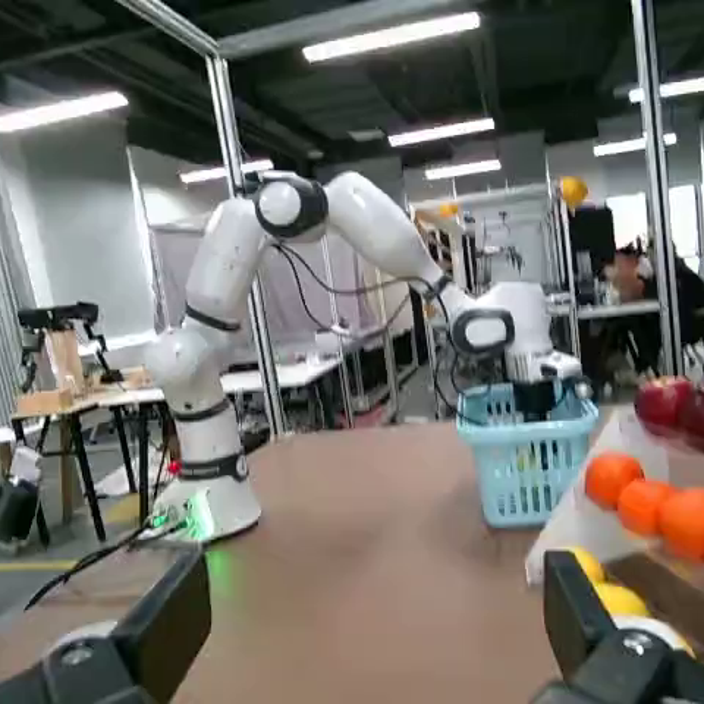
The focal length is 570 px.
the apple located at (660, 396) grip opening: 6 centimeters
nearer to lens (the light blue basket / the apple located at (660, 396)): The apple
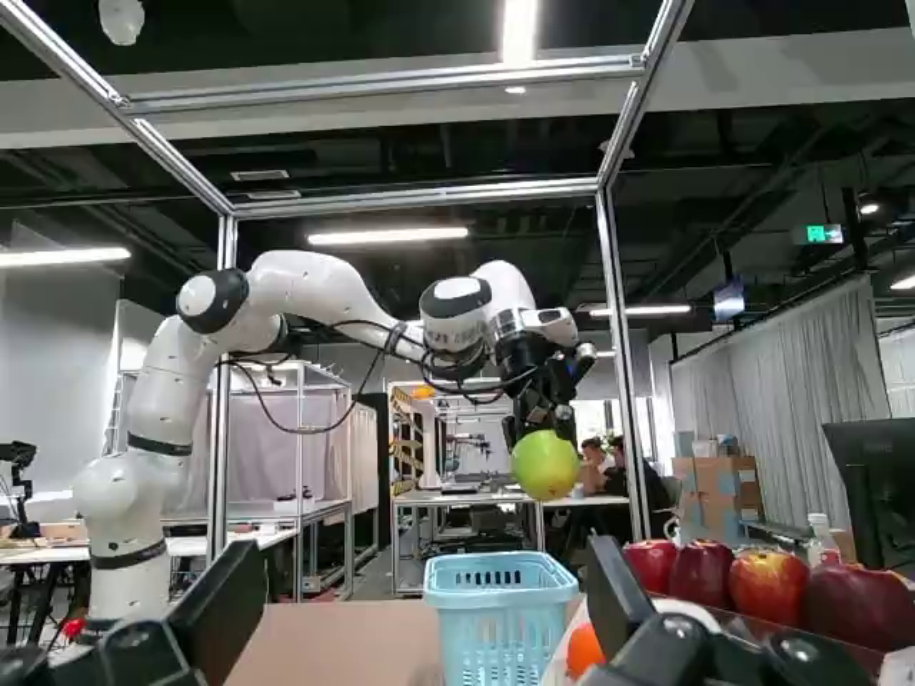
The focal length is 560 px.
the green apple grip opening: 8 centimeters
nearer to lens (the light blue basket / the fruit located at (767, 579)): The fruit
